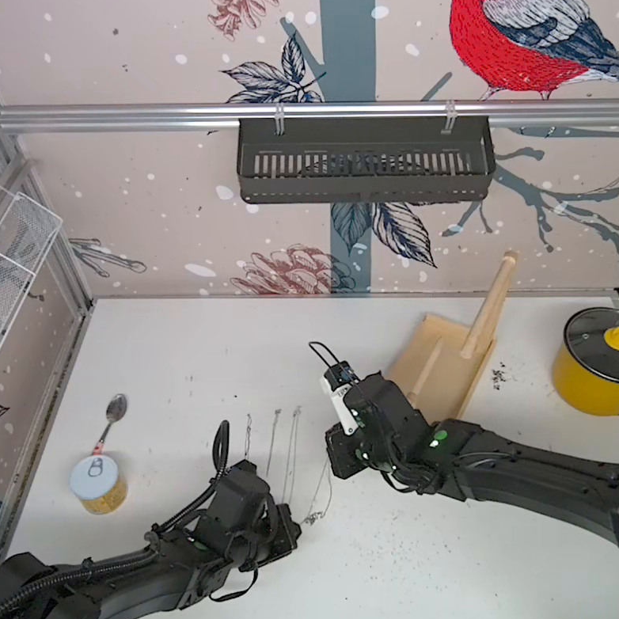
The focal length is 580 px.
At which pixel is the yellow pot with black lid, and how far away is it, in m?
(609, 358), 0.971 m
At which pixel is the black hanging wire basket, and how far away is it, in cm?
(331, 159), 106.9 cm
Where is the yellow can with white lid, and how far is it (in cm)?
(95, 480), 90.7 cm
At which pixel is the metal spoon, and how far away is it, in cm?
(116, 407), 103.5 cm
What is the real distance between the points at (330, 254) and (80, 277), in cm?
53.6
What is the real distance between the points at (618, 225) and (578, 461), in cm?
77.9
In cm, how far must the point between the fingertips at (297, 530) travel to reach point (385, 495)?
15.6
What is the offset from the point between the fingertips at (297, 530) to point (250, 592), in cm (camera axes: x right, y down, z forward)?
-5.4, 3.5, -14.3
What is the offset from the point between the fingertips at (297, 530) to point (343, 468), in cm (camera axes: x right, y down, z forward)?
6.9, -12.5, -12.9
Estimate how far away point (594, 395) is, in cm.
96.9
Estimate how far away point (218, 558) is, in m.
0.674
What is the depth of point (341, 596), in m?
0.845
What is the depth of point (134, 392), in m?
1.073
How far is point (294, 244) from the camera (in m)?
1.181
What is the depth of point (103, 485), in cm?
90.7
